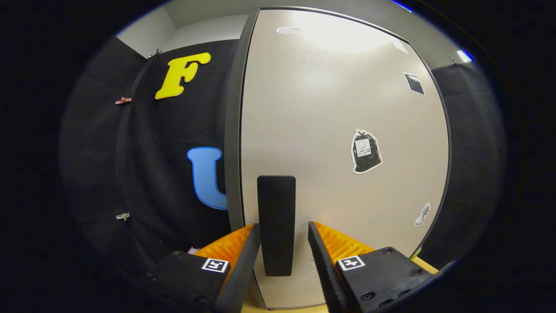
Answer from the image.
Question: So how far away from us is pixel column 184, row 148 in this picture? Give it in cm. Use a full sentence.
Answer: From where the picture was taken, pixel column 184, row 148 is about 56.2 cm away.

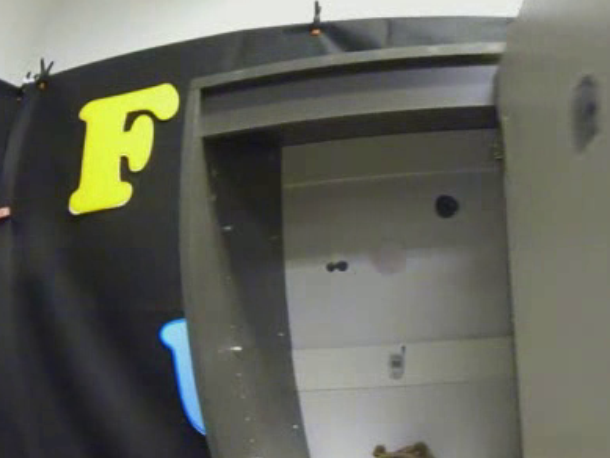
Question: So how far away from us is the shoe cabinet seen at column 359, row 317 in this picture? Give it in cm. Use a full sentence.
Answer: From where the picture was taken, the shoe cabinet seen at column 359, row 317 is about 76.5 cm away.

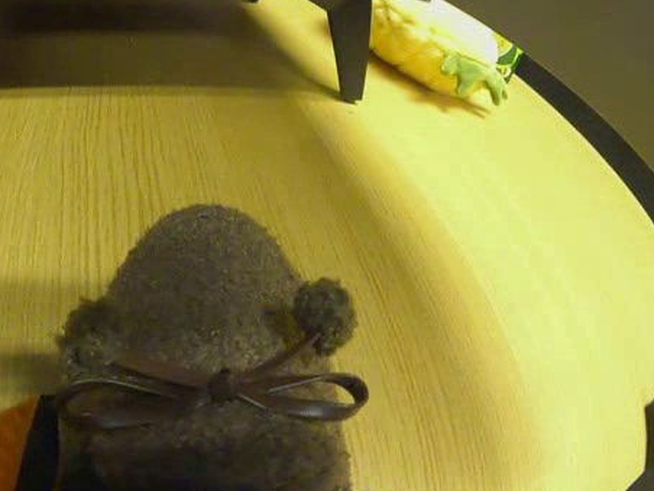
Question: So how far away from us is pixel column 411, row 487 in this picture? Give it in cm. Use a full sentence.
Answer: From where the picture was taken, pixel column 411, row 487 is about 17.6 cm away.

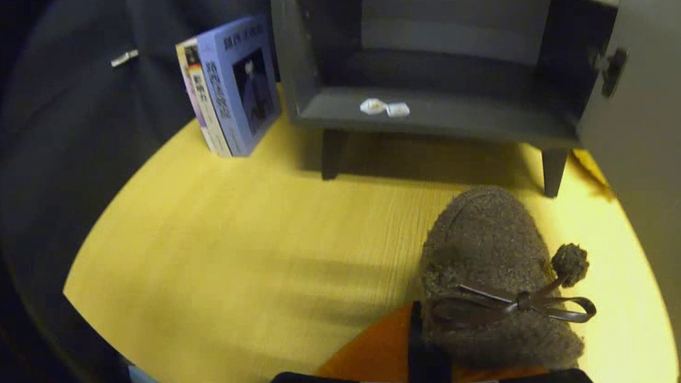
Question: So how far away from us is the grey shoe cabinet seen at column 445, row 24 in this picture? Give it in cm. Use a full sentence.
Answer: From where the picture was taken, the grey shoe cabinet seen at column 445, row 24 is about 43.4 cm away.

